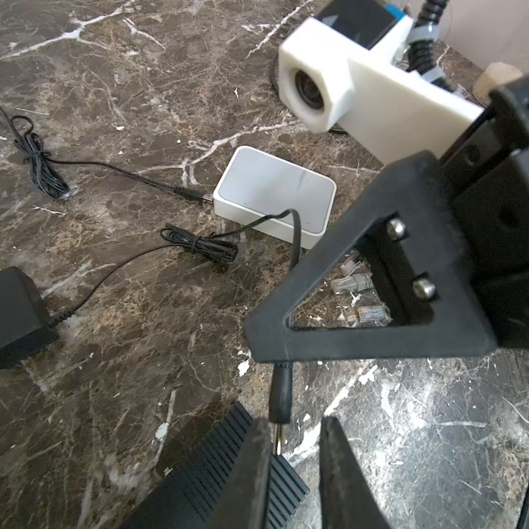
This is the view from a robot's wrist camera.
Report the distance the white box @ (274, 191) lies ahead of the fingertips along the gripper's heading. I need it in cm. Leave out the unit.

21.0

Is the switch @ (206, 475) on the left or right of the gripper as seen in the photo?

left

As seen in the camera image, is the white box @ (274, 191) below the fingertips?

no

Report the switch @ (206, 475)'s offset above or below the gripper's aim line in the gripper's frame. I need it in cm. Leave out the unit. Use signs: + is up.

-8.9

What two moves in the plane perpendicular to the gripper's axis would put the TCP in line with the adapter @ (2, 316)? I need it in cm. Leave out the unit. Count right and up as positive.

(-17.9, -2.2)

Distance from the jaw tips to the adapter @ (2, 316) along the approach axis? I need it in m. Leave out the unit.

0.091

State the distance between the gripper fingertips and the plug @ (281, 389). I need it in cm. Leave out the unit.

2.8

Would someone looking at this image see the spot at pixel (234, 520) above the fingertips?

no

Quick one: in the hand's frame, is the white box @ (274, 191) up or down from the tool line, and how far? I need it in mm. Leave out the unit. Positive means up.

21

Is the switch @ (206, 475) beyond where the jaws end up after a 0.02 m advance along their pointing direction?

yes

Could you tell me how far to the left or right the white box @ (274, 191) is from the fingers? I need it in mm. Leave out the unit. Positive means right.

-15

